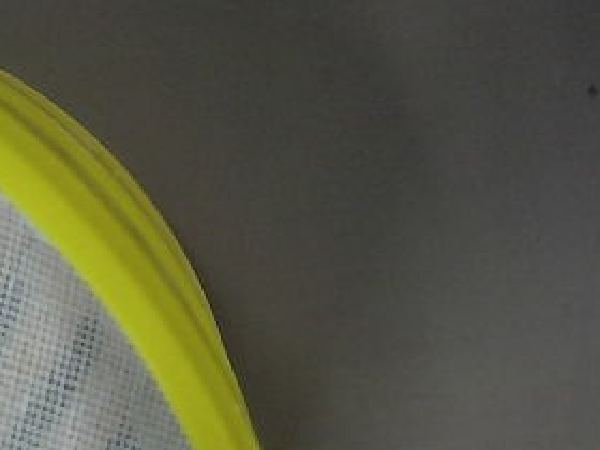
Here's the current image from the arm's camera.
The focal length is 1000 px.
[request] Straight-line distance, point (575, 101) to point (52, 384)? Answer in mm. Leave out the unit.
[reply] 162
[request] Estimate how far from the lens point (583, 311) is. Answer in mm. Leave out the unit.
[reply] 269
[request] I want to know how far point (575, 101) is from the camera. Answer in mm. Leave out the unit.
[reply] 263
[request] Assess if point (95, 174) is at a larger distance from the camera than point (303, 328).
[reply] no
[request] How distant is point (95, 174) from point (583, 311)? Answer in mm. Leave out the unit.
[reply] 170
